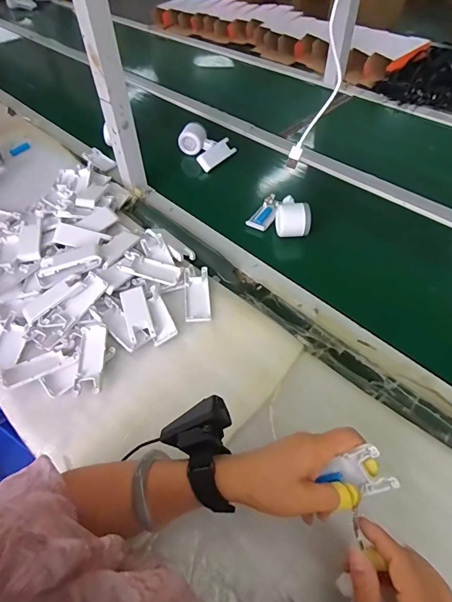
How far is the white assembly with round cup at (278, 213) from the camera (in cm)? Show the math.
Opposite edges: (245, 222), (311, 222)
True size ≈ 12.2 cm
Apparent size = 311 - 245 = 66 px
Focal length ≈ 380 px
Depth = focal length * true size / apparent size = 380 * 12.2 / 66 = 70.2 cm
